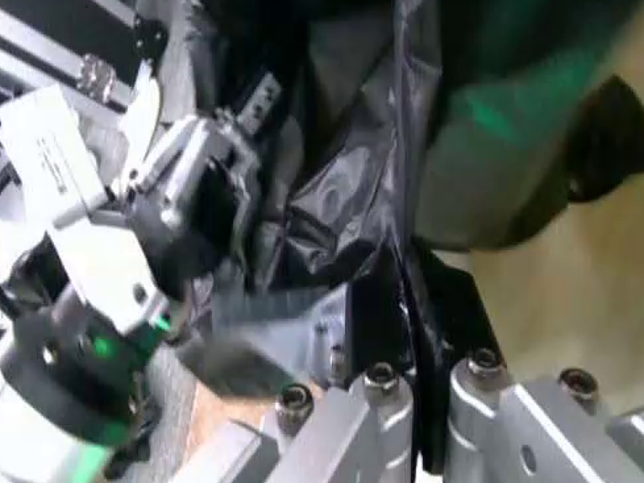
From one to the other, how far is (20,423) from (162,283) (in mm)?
74

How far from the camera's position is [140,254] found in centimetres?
21.6

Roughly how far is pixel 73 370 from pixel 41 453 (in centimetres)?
2.9

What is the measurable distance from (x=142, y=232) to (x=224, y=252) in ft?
0.130

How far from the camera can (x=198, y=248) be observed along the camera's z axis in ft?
0.728

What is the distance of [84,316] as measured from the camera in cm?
21.2

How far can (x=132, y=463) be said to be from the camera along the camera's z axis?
991 mm

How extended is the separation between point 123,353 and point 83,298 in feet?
0.089

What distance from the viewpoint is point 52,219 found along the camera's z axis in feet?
0.691

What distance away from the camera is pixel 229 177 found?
0.750 ft

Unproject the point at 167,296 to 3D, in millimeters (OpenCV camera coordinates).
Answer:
(-78, 21, 222)

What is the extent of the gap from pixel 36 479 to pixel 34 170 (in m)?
0.107

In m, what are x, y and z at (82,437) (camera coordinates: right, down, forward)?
(-0.112, 0.069, 0.204)

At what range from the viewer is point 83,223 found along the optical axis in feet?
0.704

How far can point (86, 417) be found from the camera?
0.205 meters

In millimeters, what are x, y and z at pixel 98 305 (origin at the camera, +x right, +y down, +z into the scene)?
(-109, 24, 214)

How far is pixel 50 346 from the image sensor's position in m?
0.206
